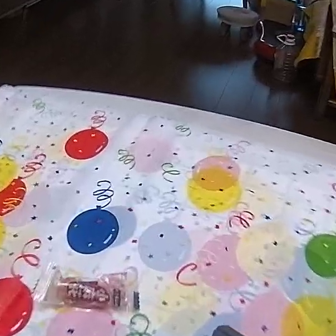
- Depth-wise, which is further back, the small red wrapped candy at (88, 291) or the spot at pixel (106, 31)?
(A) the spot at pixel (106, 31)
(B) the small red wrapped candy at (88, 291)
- A
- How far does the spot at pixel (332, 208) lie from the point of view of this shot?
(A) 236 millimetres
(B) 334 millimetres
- B
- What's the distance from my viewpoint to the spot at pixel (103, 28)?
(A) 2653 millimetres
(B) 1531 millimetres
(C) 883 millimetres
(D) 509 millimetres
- A
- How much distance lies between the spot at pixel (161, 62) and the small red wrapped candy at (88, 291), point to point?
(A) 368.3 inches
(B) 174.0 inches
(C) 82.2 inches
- C
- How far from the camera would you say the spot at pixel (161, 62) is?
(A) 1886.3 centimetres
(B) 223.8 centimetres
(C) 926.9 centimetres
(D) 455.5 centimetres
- B
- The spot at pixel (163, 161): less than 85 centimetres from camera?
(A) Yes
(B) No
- A
